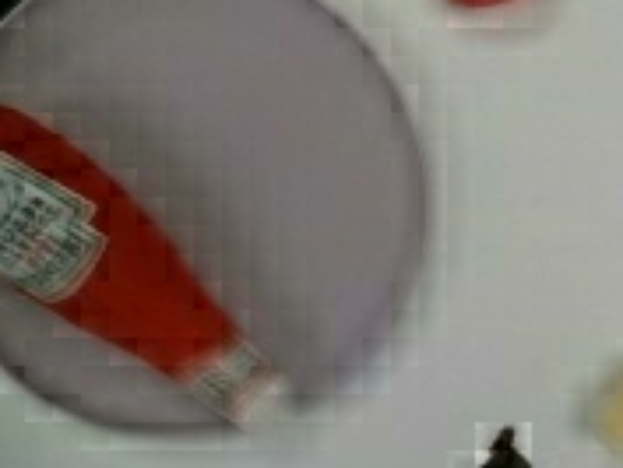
**Question:** Depth to the point at (410, 216), please.
**Answer:** It's about 581 millimeters away.

**Question:** Let me know the depth of the point at (209, 241).
**Answer:** Roughly 594 millimeters.

**Question:** camera to the point at (135, 68) distance pls
**Answer:** Around 599 millimeters.

**Question:** Does the gap between the lens and the point at (47, 244) exceed 1000 millimeters? Write 1 for yes and 0 for no.
**Answer:** 0

**Question:** Say the depth of the point at (68, 360).
**Answer:** The camera is 600 millimeters from the point at (68, 360).

